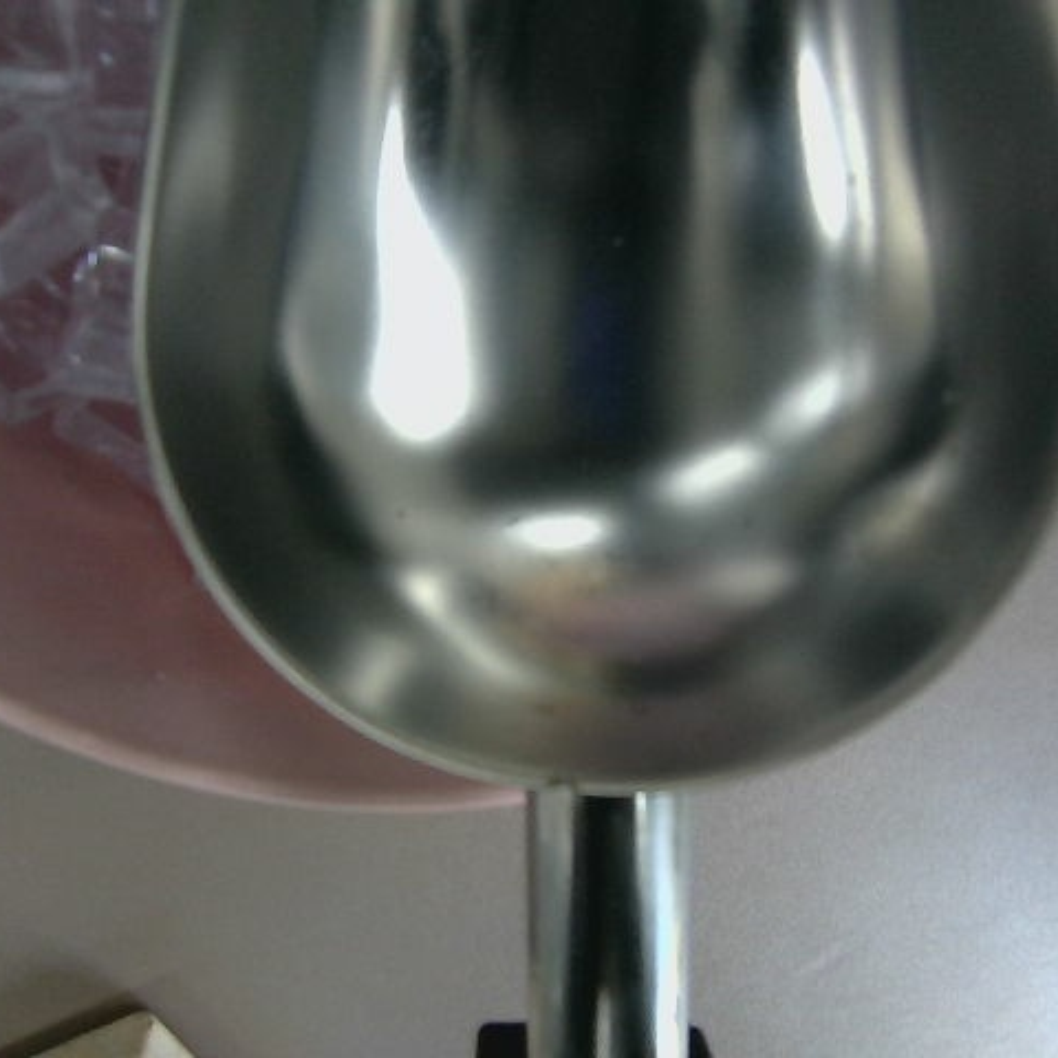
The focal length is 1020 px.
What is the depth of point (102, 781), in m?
0.250
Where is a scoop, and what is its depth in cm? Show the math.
Location: (620, 362)
Edges: (177, 528), (1043, 528)
Span in pixels = 1043 - 177 = 866 px
Physical span ≈ 9.4 cm
Depth = focal length × physical span / span in pixels = 1020 × 9.4 / 866 = 11.1 cm
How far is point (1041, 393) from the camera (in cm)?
11.0
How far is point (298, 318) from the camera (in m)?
0.113
